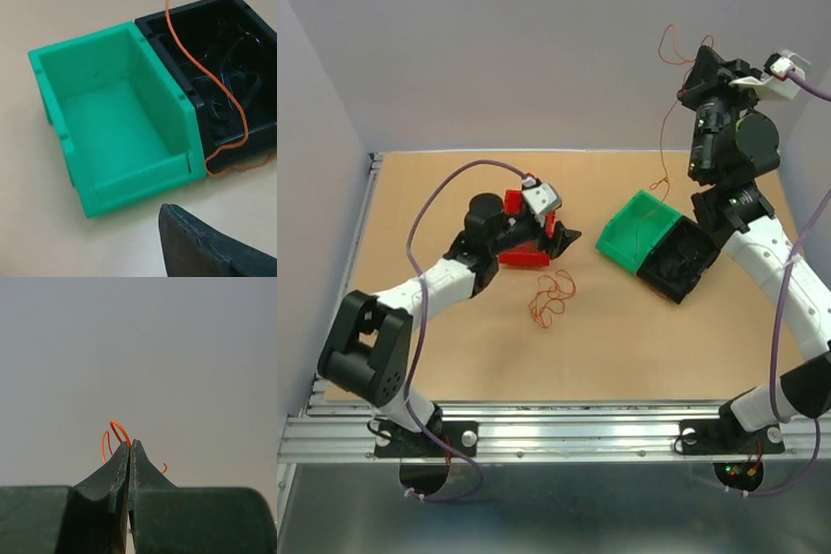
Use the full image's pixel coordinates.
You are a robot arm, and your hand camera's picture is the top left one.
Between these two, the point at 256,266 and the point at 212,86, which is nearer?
the point at 256,266

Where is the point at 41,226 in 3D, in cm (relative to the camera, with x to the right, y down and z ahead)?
(-9.5, 8.6, 35.4)

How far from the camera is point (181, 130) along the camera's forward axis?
1.174ft

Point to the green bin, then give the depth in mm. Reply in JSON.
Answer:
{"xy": [118, 116], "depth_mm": 436}

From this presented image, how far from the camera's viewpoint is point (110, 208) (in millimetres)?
330

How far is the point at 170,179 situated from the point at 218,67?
16.8 centimetres

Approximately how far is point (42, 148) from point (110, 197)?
0.403 feet

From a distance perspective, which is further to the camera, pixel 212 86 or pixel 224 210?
pixel 212 86

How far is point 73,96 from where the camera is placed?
0.448 m

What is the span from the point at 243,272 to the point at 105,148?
334mm

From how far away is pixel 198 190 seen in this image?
15.12 inches

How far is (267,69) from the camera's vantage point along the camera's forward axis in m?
0.416

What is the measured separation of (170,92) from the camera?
1.174 feet

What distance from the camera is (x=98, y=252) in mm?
340

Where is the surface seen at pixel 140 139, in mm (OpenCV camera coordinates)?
(0, 1, 417)

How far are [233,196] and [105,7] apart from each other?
0.345 meters

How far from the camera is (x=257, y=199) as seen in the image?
1.245 feet

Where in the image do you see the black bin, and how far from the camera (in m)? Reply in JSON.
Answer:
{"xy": [243, 68], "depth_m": 0.442}

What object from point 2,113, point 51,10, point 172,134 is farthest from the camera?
point 51,10
